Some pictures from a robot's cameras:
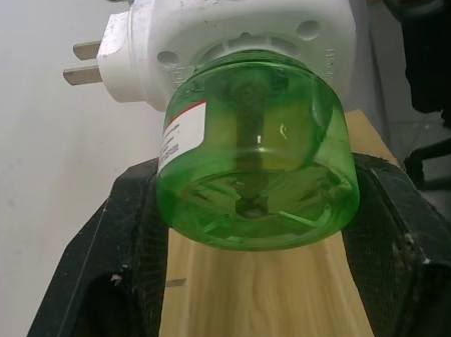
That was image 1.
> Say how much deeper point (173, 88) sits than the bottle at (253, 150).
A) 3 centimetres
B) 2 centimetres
A)
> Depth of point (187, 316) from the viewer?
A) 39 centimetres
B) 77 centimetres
A)
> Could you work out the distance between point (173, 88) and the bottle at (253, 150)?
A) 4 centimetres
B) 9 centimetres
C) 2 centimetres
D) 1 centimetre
A)
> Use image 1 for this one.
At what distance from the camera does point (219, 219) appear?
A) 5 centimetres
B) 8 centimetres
B)
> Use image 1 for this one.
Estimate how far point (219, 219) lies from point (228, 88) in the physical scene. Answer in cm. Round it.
3 centimetres
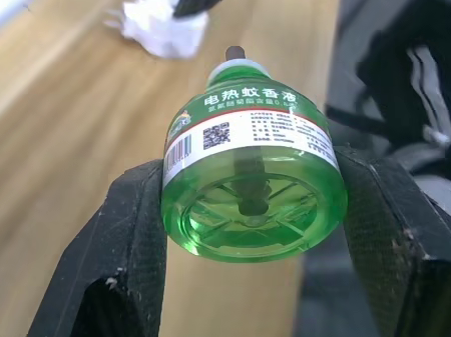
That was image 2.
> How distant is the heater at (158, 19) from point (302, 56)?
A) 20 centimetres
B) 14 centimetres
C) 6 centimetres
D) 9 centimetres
A)
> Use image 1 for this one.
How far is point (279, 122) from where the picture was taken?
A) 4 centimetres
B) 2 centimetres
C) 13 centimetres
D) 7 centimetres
D)
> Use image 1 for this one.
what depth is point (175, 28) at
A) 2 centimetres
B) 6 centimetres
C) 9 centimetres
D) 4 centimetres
C)
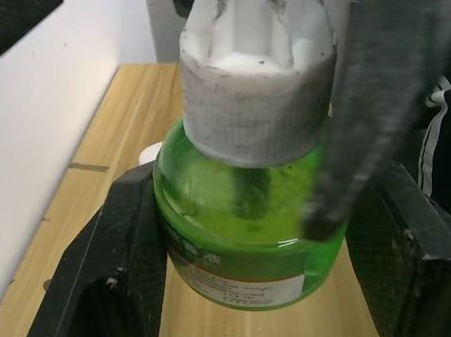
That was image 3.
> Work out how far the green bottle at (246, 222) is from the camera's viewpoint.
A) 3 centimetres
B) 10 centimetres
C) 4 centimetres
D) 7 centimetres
D)
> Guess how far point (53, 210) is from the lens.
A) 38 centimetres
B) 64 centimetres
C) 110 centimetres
A)
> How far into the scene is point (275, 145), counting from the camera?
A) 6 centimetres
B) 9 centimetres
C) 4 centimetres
A)
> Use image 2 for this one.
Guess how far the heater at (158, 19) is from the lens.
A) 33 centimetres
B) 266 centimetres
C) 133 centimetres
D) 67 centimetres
A)
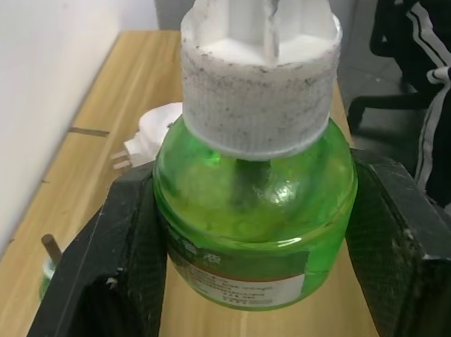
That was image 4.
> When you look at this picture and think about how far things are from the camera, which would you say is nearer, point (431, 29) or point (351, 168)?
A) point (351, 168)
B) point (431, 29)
A)
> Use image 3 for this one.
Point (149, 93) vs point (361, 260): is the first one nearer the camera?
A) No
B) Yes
A)
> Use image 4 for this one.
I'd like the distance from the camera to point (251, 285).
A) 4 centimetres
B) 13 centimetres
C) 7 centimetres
C)
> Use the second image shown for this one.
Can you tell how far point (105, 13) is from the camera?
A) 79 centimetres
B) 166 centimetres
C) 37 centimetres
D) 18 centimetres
C)
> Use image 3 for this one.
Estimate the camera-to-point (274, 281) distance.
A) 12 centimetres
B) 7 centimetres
B)
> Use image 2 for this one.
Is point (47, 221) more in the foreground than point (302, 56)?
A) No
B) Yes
B)
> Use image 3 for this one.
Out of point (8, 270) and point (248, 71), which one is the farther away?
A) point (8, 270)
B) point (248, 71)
A)
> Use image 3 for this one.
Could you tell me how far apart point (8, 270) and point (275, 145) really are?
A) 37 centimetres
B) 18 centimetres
A)
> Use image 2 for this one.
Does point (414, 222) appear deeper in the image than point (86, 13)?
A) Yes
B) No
B)
